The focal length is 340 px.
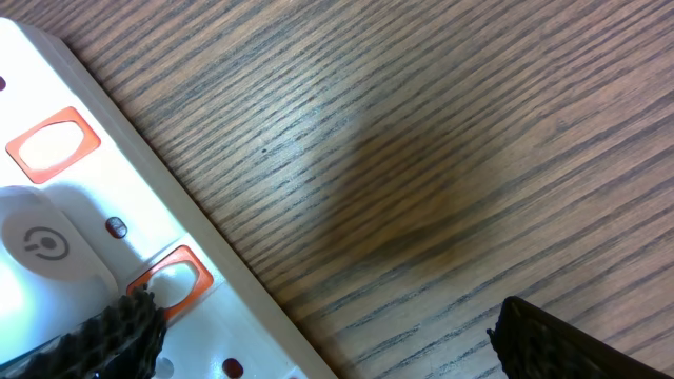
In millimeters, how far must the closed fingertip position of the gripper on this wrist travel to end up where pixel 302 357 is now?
31

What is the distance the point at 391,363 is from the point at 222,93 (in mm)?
115

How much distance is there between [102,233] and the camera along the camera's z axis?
0.10 meters

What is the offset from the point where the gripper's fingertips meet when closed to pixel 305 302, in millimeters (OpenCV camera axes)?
(-10, 7, 30)

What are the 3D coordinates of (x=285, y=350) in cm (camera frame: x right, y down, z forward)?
(-1.5, 5.1, 10.8)

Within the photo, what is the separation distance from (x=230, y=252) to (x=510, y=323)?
89 millimetres

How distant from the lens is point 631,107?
11.2 cm

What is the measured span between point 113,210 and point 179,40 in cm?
6.2

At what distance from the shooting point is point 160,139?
0.404 ft

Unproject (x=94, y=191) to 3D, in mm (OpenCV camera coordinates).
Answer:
(-72, 1, 102)

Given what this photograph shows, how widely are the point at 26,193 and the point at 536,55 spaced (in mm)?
153

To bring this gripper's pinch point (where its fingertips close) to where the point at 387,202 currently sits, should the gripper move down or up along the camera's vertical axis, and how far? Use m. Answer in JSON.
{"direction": "up", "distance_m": 0.030}

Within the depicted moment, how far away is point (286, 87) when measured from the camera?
119 mm

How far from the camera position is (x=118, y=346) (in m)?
0.07

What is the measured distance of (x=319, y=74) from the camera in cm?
11.7

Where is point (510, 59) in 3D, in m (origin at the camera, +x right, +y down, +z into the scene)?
(0.059, -0.043, 0.113)

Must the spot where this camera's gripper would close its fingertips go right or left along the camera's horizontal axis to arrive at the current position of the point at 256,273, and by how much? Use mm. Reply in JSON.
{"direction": "left", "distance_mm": 28}

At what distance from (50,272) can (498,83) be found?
0.14m

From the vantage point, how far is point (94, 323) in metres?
0.07

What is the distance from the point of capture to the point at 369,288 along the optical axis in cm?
12.3

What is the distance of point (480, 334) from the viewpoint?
12.2 cm

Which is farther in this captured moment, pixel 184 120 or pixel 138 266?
pixel 184 120
